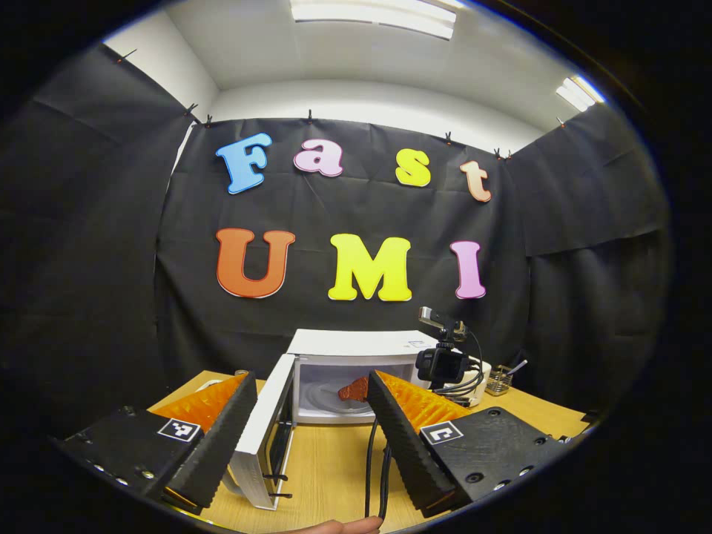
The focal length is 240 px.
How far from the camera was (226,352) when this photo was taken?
2.423 ft

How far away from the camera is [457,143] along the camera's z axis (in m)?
1.132

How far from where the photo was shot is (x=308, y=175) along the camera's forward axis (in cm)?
94.4

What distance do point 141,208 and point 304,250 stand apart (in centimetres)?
67.4

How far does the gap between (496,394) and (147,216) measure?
141.3cm

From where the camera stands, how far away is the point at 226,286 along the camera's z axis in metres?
0.771

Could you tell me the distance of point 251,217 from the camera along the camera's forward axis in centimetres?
85.1

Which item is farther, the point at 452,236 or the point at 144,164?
the point at 452,236

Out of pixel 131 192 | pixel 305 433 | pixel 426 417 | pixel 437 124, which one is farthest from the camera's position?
pixel 437 124

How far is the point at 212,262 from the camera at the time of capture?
2.516 ft

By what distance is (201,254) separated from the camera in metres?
0.752

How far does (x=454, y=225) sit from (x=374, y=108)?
86.3 cm

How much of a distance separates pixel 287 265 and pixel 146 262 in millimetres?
552

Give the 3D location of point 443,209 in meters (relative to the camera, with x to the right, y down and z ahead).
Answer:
(0.415, -0.299, 1.024)

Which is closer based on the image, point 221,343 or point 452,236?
point 221,343

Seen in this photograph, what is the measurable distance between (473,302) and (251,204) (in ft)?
3.497

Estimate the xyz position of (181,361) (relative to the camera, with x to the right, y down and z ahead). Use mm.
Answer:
(-674, 431, 678)

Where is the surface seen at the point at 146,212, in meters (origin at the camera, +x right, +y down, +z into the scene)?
(-0.754, -0.238, 0.593)

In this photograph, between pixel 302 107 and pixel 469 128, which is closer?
pixel 302 107

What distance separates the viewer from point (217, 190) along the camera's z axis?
32.04 inches

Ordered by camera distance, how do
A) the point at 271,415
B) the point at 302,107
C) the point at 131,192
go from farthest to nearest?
the point at 302,107 > the point at 131,192 > the point at 271,415

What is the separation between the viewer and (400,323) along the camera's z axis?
0.901 m

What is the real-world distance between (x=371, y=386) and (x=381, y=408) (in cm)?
2.8
